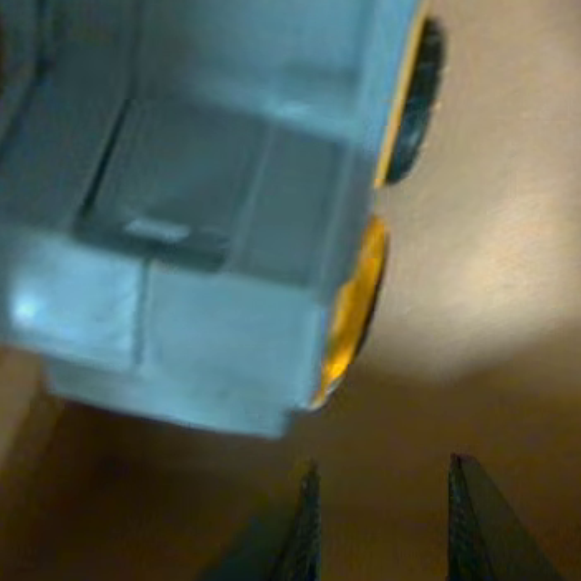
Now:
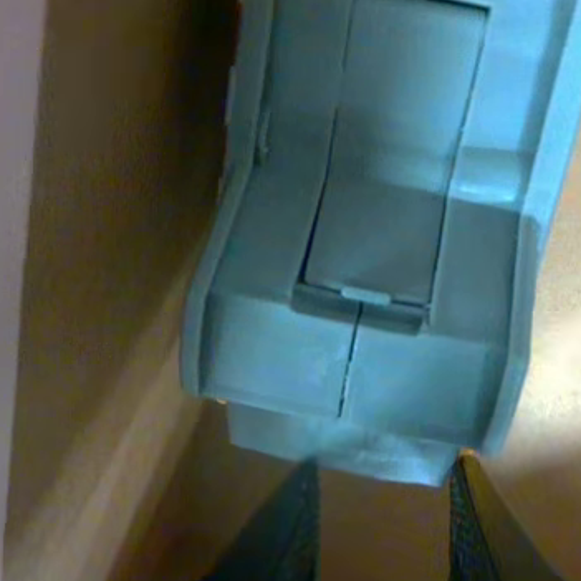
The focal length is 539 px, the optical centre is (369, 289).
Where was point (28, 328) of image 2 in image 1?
out of view
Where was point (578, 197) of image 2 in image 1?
[500, 61]
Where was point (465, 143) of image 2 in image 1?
moved
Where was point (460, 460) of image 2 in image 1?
on the gripper
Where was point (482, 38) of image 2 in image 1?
out of view
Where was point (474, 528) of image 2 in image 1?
on the gripper
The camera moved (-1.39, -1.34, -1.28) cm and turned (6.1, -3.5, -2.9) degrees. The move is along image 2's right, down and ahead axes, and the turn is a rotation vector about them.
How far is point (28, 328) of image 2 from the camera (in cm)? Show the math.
Match in image 1: out of view, so can't triangulate
Depth ≈ 6.9 cm
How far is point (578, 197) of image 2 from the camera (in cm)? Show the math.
Match in image 1: (500, 61)
Lens distortion: small
Without the rotation = (500, 61) rotated by (-6.1, 3.5, 2.9) degrees = (540, 130)
Disparity in y = 130 - 197 = -67 px
Pixels from centre = 130 - 289 = -159 px
Depth = (focal length × move down - pixels from centre × move ahead) / disparity = (539 × (-1.34) - (-159) × (-1.28)) / (-67) = (-722.26 - 203.52) / (-67) = -925.78 / (-67) = 13.8 cm
